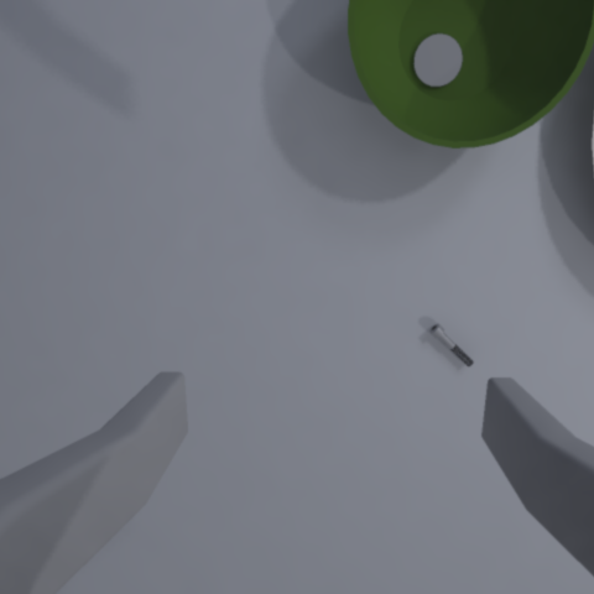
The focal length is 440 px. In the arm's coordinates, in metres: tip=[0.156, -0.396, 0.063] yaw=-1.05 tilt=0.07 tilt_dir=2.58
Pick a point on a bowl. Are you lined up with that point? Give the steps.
Bowl: pixel (493, 73)
Where the gripper would land: (347, 283)
Offset right in the picture ≈ 0.071 m
Offset up in the picture ≈ 0.114 m
Picture right, in the arm's axes = (cos(yaw), sin(yaw)) = (cos(-1.05), sin(-1.05)) = (0.498, -0.867)
Picture up, in the arm's axes = (-sin(yaw), cos(yaw)) = (0.867, 0.498)
Move = offset right * picture right + offset up * picture up = 0.071 * (0.498, -0.867) + 0.114 * (0.867, 0.498) = (0.134, -0.005) m
Target = tip + move = (0.156, -0.396) + (0.134, -0.005) = (0.290, -0.401) m
Distance to move = sqrt(0.134^2 + (-0.005)^2) = 0.134 m
Lined up (within 0.02 m)? 0.134 >= 0.02, so no
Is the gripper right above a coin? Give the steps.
Coin: pixel (437, 60)
Where the gripper would land: (347, 283)
Offset right in the picture ≈ 0.042 m
Offset up in the picture ≈ 0.120 m
Picture right, in the arm's axes = (cos(yaw), sin(yaw)) = (cos(-1.05), sin(-1.05)) = (0.498, -0.867)
Picture up, in the arm's axes = (-sin(yaw), cos(yaw)) = (0.867, 0.498)
Move = offset right * picture right + offset up * picture up = 0.042 * (0.498, -0.867) + 0.120 * (0.867, 0.498) = (0.125, 0.023) m
Target = tip + move = (0.156, -0.396) + (0.125, 0.023) = (0.281, -0.373) m
Distance to move = sqrt(0.125^2 + 0.023^2) = 0.127 m
Lined up (within 0.02 m)? 0.127 >= 0.02, so no
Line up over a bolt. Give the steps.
Bolt: pixel (451, 344)
Where the gripper would land: (347, 283)
Offset right in the picture ≈ 0.063 m
Offset up in the picture ≈ -0.033 m
Picture right, in the arm's axes = (cos(yaw), sin(yaw)) = (cos(-1.05), sin(-1.05)) = (0.498, -0.867)
Picture up, in the arm's axes = (-sin(yaw), cos(yaw)) = (0.867, 0.498)
Move = offset right * picture right + offset up * picture up = 0.063 * (0.498, -0.867) + (-0.033) * (0.867, 0.498) = (0.003, -0.071) m
Target = tip + move = (0.156, -0.396) + (0.003, -0.071) = (0.159, -0.467) m
Distance to move = sqrt(0.003^2 + (-0.071)^2) = 0.071 m
Already lined up (within 0.02 m)? 0.071 >= 0.02, so no
